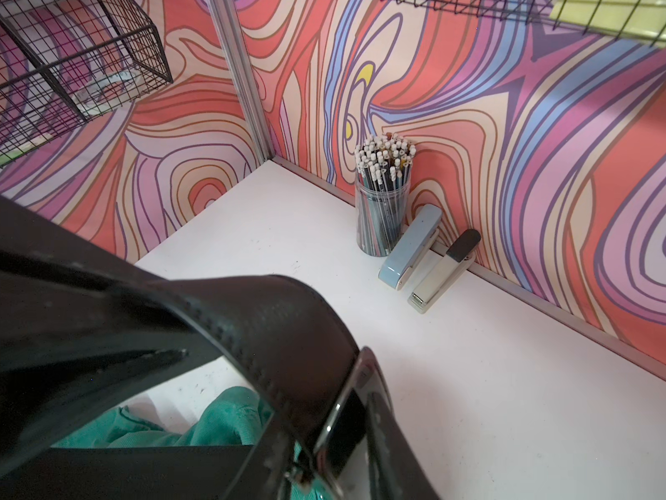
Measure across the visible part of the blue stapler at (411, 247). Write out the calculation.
Real span ≈ 15.5 cm
Edge pixels: (386, 283), (439, 208)
Span in pixels = sqrt((439 - 386)^2 + (283 - 208)^2) = 92 px
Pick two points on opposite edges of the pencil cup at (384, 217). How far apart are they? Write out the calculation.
Real span ≈ 7.8 cm
Edge pixels: (357, 219), (404, 217)
Span in pixels = sqrt((404 - 357)^2 + (219 - 217)^2) = 47 px
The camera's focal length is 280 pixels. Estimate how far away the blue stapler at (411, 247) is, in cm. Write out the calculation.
Depth = focal length * real span / span in pixels = 280 * 15.5 / 92 = 47.2 cm
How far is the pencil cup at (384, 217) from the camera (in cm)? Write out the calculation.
Depth = focal length * real span / span in pixels = 280 * 7.8 / 47 = 46.5 cm
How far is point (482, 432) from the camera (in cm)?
35.8
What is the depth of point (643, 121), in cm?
27.7
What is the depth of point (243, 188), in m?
0.67
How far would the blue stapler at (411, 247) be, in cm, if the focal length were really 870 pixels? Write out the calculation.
Depth = focal length * real span / span in pixels = 870 * 15.5 / 92 = 146.6 cm
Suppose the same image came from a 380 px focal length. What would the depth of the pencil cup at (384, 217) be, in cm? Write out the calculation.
Depth = focal length * real span / span in pixels = 380 * 7.8 / 47 = 63.1 cm
